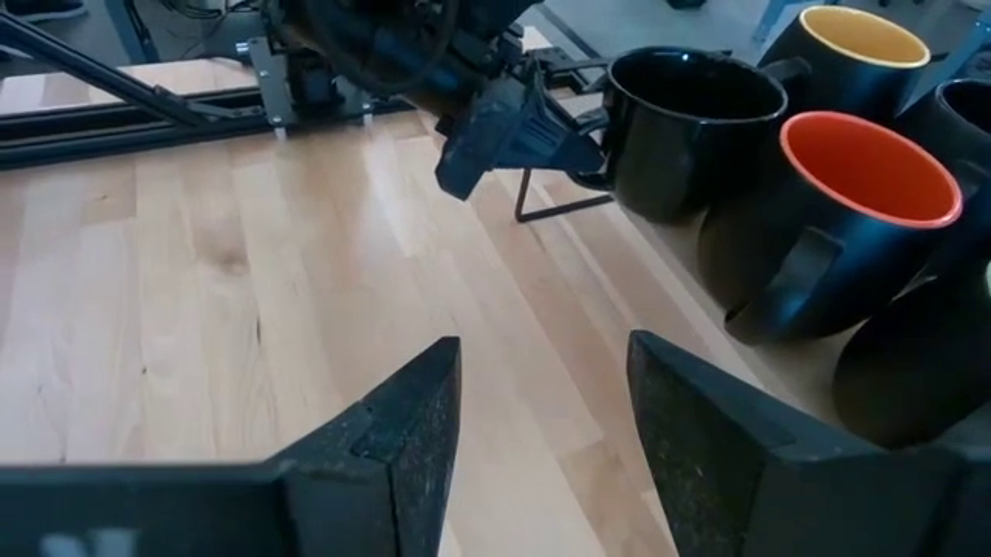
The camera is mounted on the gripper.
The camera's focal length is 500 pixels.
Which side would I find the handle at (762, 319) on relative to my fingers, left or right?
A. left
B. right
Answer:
B. right
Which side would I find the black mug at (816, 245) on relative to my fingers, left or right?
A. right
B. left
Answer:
A. right
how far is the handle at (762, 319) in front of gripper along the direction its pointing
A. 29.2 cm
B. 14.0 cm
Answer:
B. 14.0 cm
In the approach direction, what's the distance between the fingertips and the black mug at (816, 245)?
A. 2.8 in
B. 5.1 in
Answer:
B. 5.1 in
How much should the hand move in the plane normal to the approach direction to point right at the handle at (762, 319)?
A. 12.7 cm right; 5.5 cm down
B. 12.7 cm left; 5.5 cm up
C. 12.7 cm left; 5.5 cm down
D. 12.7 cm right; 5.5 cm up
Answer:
A. 12.7 cm right; 5.5 cm down
